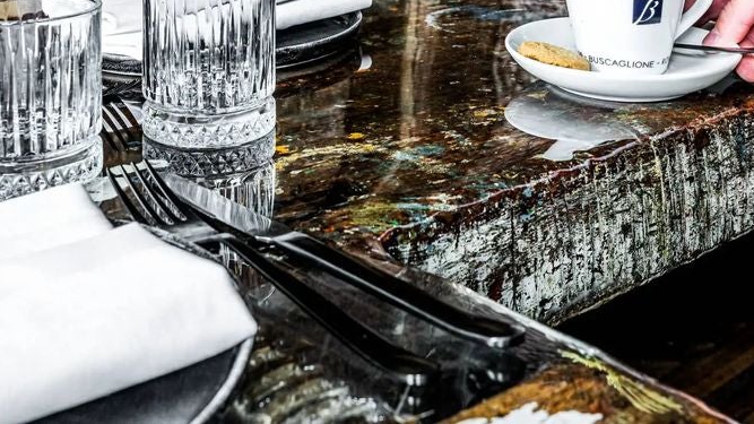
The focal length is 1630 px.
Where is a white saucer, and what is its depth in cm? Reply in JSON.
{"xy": [617, 85], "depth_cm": 95.7}
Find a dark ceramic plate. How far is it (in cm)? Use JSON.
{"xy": [286, 44], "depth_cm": 109.6}
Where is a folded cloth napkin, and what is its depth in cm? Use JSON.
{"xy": [289, 6], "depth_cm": 113.7}
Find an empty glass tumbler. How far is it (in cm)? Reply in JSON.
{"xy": [20, 93], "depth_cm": 83.6}
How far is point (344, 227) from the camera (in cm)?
80.0
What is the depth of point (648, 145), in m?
0.908
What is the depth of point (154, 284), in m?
0.651
